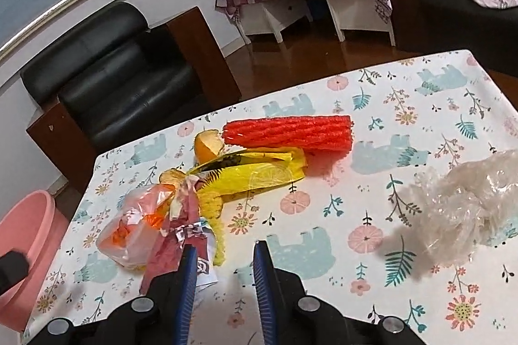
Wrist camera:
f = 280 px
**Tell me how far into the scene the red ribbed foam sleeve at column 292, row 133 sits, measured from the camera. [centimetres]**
About 18.5 centimetres

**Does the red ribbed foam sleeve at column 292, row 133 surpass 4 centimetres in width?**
No

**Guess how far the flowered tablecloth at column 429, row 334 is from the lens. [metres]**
About 0.098 metres

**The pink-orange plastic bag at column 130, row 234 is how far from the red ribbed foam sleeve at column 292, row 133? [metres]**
About 0.127 metres

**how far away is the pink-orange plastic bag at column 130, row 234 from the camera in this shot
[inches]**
About 7.0 inches

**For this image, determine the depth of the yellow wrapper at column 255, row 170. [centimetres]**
About 20.8 centimetres

